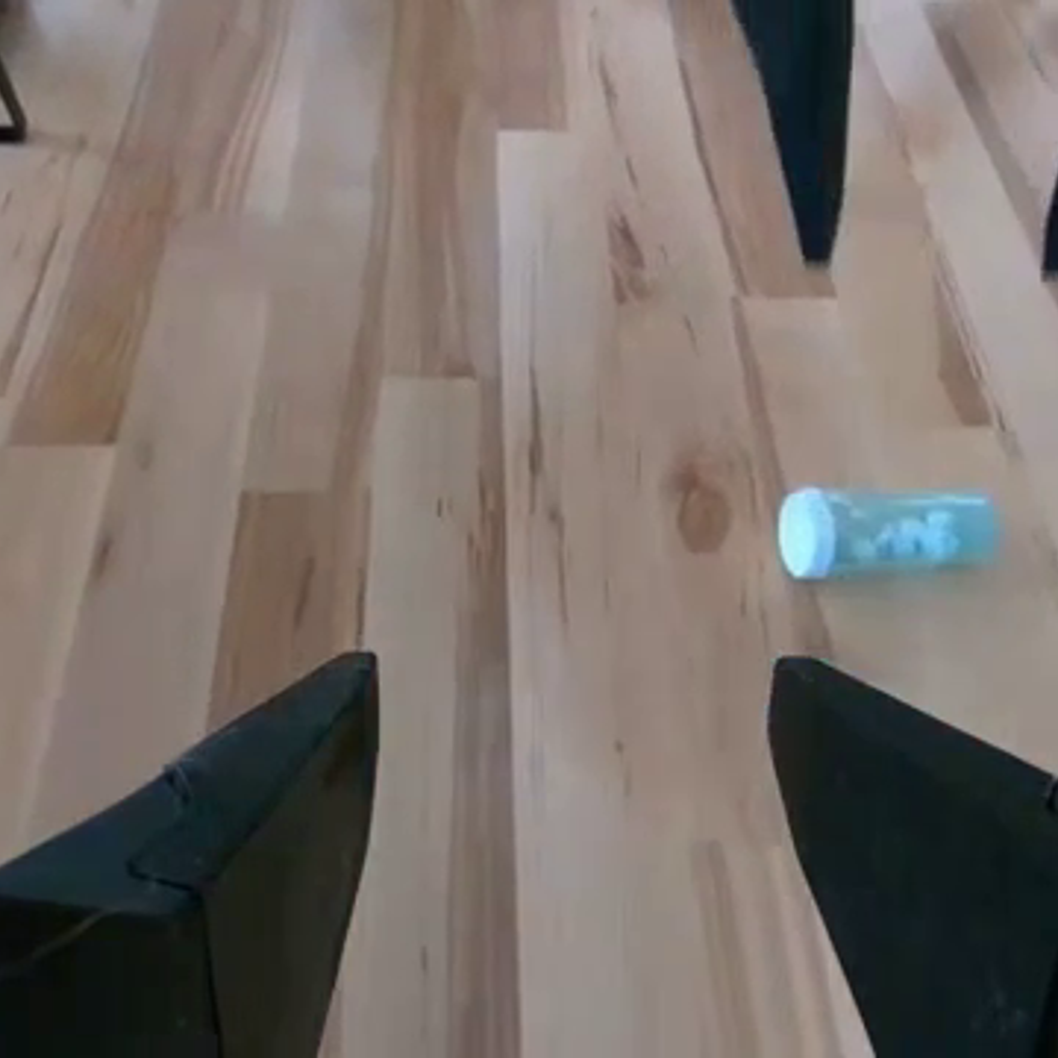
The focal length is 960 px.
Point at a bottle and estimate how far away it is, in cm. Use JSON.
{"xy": [856, 530], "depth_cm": 29.0}
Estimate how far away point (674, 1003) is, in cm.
23.6
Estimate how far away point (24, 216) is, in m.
0.382
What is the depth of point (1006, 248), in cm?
39.2
